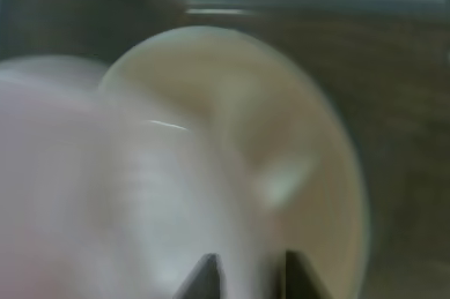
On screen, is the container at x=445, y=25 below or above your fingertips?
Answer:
Above.
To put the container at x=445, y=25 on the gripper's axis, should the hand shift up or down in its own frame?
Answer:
Up.
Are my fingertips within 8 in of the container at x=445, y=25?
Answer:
Yes.
